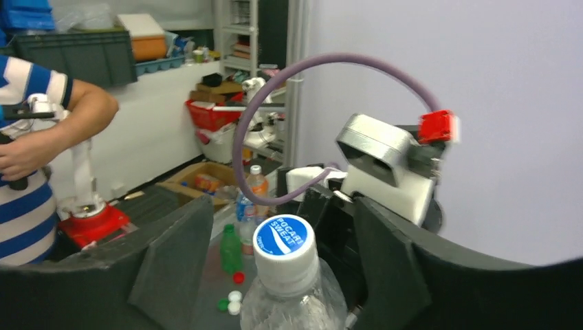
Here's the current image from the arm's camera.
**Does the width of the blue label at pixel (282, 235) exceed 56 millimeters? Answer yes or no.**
No.

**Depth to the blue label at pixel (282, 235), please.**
143 millimeters.

